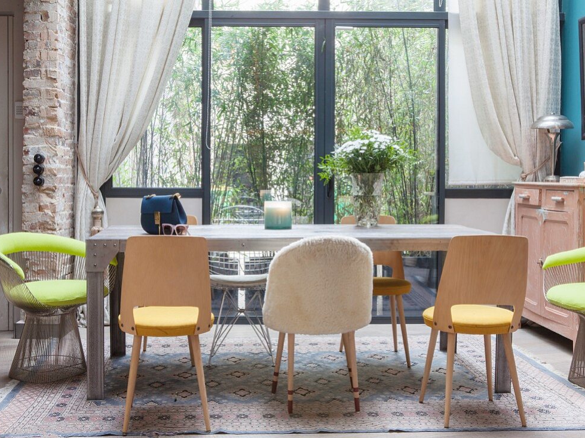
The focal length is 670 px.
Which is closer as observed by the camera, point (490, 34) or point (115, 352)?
point (115, 352)

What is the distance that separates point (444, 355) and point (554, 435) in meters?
1.26

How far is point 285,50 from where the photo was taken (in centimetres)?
510

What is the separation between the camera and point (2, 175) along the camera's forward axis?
4.71 metres

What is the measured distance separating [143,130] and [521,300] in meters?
3.09

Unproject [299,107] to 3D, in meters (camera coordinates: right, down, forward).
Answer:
(0.05, -0.85, 5.14)

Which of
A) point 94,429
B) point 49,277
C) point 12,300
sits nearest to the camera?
point 94,429

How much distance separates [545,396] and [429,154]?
2.33m

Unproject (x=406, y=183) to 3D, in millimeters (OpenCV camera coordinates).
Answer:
(885, -277, 5217)

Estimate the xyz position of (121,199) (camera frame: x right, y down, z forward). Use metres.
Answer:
(-1.30, -0.15, 5.12)

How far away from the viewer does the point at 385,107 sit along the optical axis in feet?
16.9

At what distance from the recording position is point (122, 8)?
4.86 meters

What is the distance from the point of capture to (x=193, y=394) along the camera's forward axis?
337cm

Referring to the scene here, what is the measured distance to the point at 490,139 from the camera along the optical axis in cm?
510

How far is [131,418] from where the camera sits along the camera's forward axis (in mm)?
3037

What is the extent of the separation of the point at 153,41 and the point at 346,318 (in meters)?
2.89

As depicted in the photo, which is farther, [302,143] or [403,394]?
[302,143]

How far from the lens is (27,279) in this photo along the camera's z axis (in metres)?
4.39

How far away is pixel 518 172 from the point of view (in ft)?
17.1

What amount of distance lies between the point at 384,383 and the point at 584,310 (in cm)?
108

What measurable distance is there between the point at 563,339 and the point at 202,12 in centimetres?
349

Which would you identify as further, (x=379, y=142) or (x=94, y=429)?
(x=379, y=142)

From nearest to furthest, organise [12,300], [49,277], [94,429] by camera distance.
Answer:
[94,429] → [12,300] → [49,277]
